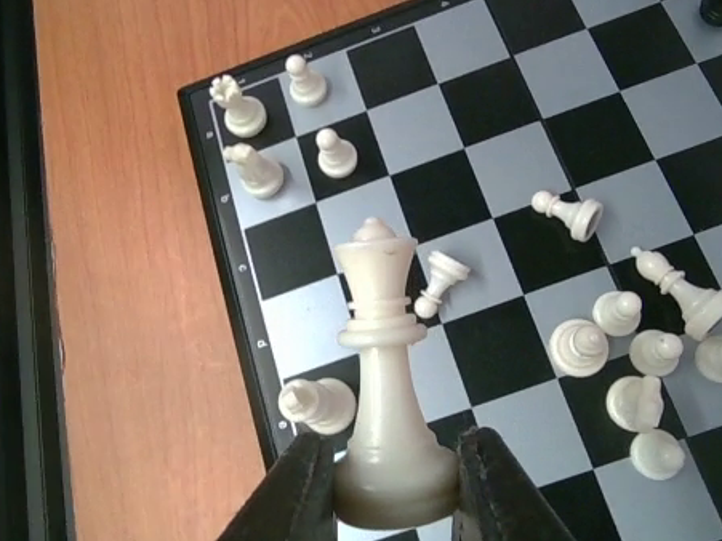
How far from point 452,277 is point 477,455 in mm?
146

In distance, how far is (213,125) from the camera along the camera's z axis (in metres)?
0.272

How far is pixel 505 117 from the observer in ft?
0.804

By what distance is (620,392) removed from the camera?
0.672 feet

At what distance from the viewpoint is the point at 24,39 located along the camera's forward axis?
1.093 feet

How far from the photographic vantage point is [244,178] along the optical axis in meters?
0.248

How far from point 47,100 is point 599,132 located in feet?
0.865

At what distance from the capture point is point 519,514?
0.066m

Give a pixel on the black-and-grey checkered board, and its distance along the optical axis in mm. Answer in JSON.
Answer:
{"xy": [546, 68], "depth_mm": 247}

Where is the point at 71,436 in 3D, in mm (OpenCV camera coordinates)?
(-121, 69, 268)

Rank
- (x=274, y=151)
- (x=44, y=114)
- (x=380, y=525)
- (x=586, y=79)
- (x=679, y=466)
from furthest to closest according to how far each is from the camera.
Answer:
(x=44, y=114) → (x=274, y=151) → (x=586, y=79) → (x=679, y=466) → (x=380, y=525)

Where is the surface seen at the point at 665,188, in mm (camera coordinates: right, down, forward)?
(112, -30, 225)

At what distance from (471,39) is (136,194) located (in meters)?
0.165

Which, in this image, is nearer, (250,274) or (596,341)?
(596,341)

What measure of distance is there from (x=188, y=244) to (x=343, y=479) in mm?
209

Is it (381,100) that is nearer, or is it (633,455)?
(633,455)

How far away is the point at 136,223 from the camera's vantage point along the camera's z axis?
0.943 ft

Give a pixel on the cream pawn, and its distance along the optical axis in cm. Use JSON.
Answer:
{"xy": [316, 405], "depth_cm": 19.5}

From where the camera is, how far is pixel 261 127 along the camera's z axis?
0.264 m
